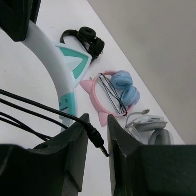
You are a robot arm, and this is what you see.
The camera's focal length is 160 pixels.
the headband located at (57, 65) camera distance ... 153 mm
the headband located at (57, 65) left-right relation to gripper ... left
